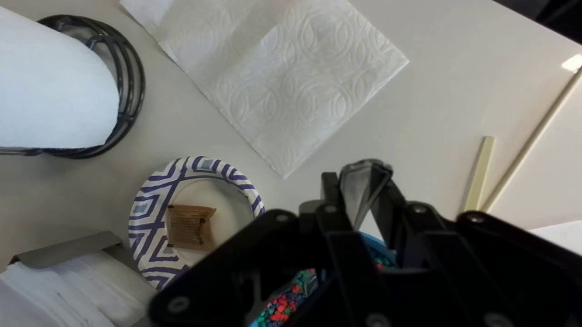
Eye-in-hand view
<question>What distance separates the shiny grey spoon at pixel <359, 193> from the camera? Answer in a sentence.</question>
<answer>From the lens, the shiny grey spoon at pixel <359, 193> is about 15.2 cm away.</answer>
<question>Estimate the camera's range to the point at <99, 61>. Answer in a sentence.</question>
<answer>As far as I can tell, the point at <99, 61> is 34.6 cm from the camera.</answer>
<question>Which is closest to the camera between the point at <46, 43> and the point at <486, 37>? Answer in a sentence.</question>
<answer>Out of the point at <46, 43> and the point at <486, 37>, closest to the camera is the point at <46, 43>.</answer>
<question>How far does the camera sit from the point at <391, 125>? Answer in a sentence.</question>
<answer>In this image, the depth of the point at <391, 125> is roughly 33.8 cm.</answer>
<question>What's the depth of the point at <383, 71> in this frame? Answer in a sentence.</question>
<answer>The z-distance from the camera to the point at <383, 71> is 34.0 cm.</answer>
